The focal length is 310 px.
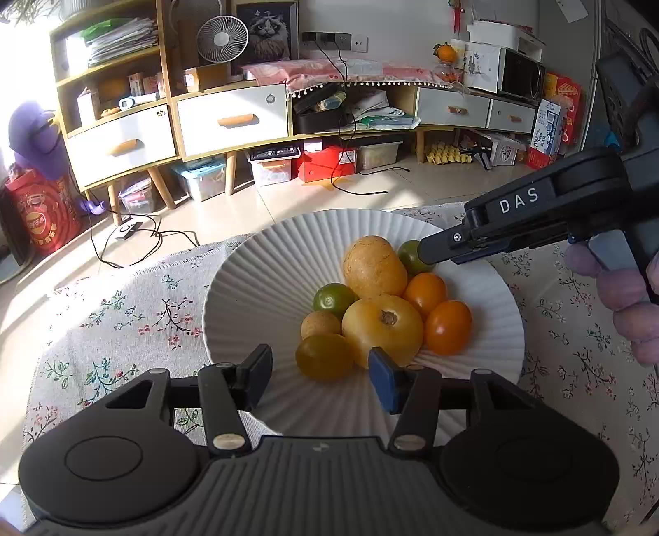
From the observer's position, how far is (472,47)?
3.468 ft

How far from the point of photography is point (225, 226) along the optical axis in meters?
0.909

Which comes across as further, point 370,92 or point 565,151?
point 565,151

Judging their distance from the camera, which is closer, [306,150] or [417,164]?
[306,150]

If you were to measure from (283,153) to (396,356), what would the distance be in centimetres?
99.9

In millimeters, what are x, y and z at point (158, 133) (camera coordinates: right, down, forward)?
(-504, -462, 781)

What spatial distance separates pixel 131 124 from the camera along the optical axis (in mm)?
718

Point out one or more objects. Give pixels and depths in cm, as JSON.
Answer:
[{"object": "tan oval fruit", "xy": [373, 265], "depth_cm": 19.6}, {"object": "green tomato", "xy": [333, 299], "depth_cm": 19.9}, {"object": "big yellow fruit", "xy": [381, 323], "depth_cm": 17.0}, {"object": "white ribbed plate", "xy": [263, 272], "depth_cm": 21.9}, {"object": "olive-yellow tomato", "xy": [323, 357], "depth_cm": 15.9}, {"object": "small tan round fruit", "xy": [318, 323], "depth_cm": 18.1}]

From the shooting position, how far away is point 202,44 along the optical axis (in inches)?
29.12

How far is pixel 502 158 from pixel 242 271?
1680 mm

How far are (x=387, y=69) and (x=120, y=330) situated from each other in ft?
4.003

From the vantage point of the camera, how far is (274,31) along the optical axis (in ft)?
2.885

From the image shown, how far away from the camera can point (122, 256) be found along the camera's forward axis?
31.63 inches

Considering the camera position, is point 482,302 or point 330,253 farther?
point 330,253

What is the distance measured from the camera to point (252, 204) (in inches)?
39.51

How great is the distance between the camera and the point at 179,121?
2.585 ft

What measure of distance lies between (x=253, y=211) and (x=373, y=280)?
84.4 cm

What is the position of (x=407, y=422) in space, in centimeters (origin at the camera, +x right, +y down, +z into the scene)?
(2.1, 3.4, 6.7)
